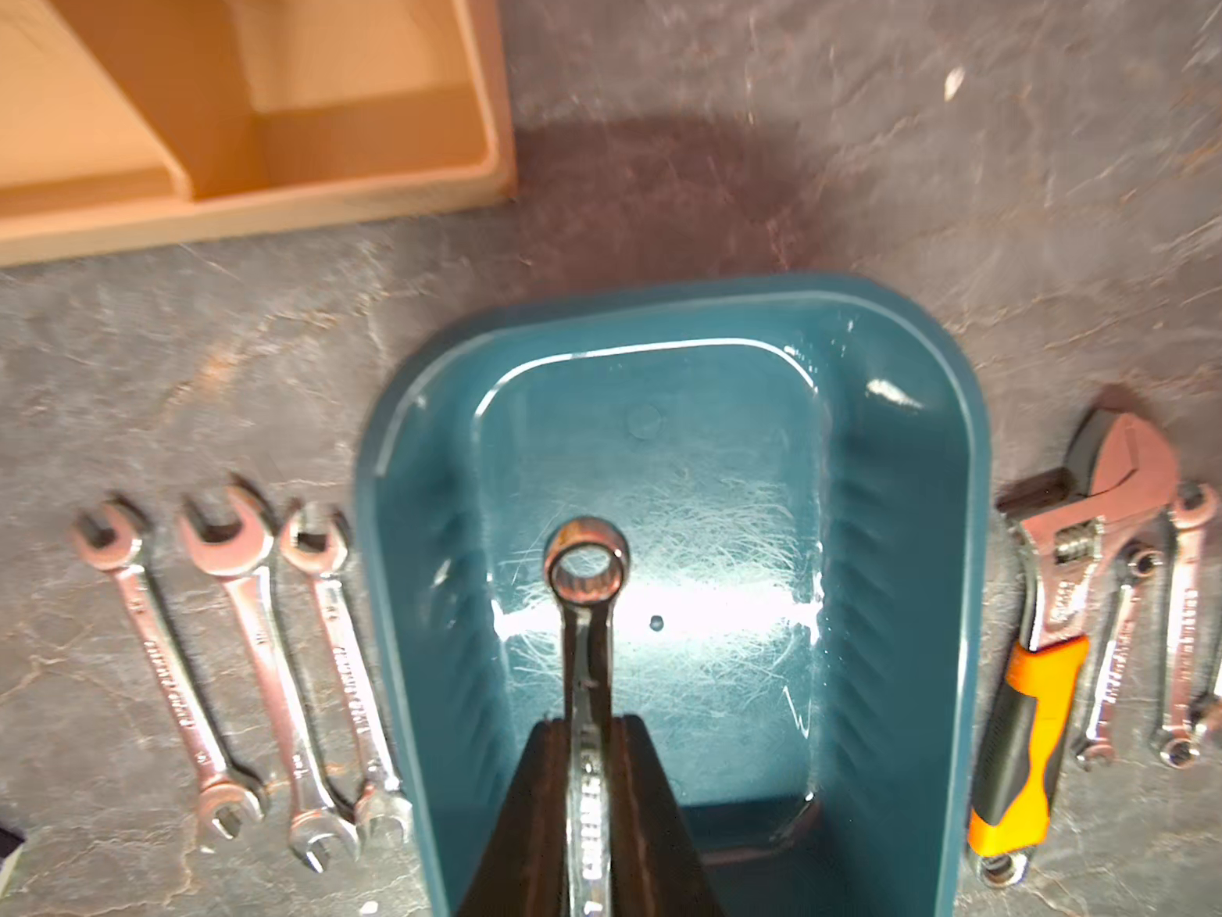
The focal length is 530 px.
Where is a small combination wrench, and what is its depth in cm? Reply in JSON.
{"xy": [315, 550], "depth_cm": 21.1}
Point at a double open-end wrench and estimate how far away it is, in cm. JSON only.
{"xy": [231, 560], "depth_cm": 20.8}
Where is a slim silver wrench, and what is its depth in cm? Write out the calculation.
Location: (1138, 567)
Opposite edges: (1091, 768), (1143, 543)
Apparent span = sqrt((1143 - 1091)^2 + (768 - 543)^2) = 231 px
Real span ≈ 10.0 cm
Depth = focal length * real span / apparent span = 530 * 10.0 / 231 = 22.9 cm
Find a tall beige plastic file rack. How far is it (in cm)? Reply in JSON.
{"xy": [70, 117], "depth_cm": 14.7}
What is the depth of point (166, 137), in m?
0.13
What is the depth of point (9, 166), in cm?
15.0
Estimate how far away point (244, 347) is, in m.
0.20
